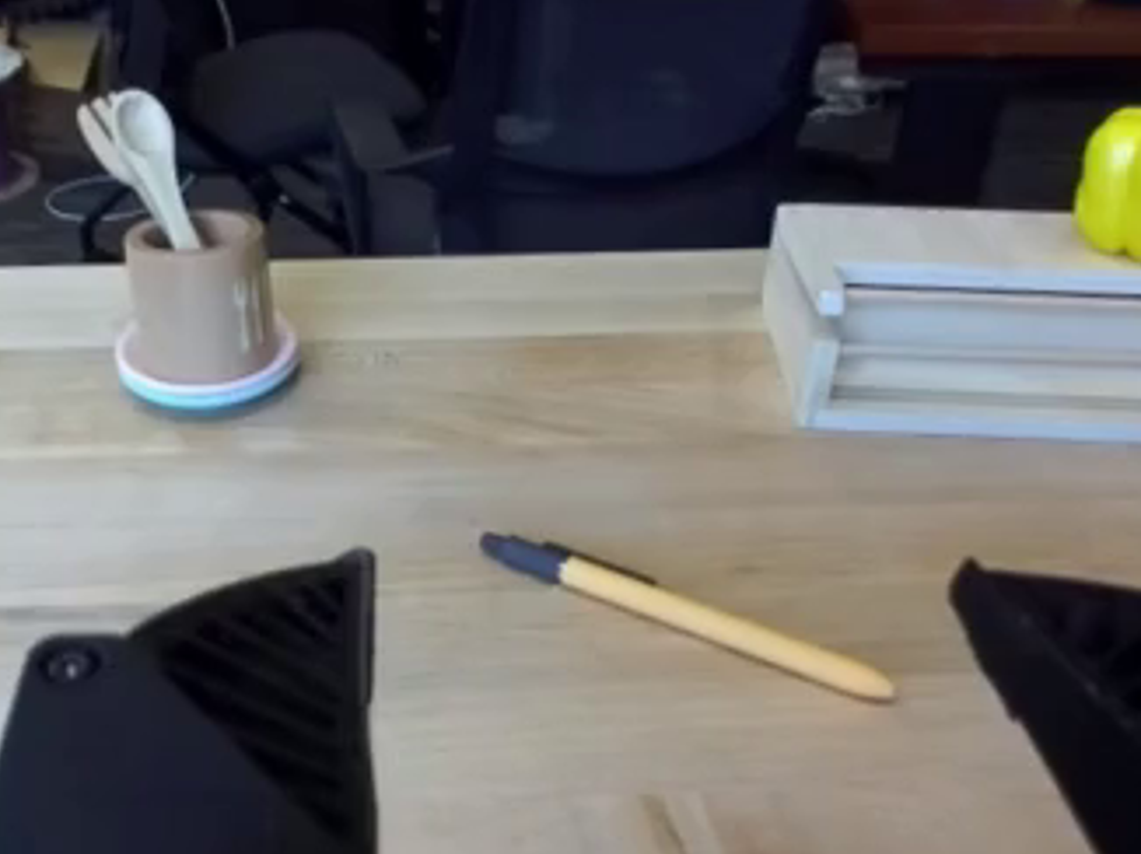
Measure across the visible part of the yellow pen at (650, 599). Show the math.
Physical size ~ 14.1 cm
Opposite edges: (481, 536), (894, 691)
Size in the image = sqrt((894 - 481)**2 + (691 - 536)**2) = 441 px
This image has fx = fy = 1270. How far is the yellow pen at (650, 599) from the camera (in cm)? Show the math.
Depth = focal length * physical size / size in the image = 1270 * 14.1 / 441 = 40.6 cm
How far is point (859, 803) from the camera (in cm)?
36.3
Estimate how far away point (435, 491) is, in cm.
48.0
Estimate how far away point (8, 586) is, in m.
0.444
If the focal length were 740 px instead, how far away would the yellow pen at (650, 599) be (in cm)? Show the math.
Depth = focal length * physical size / size in the image = 740 * 14.1 / 441 = 23.7 cm
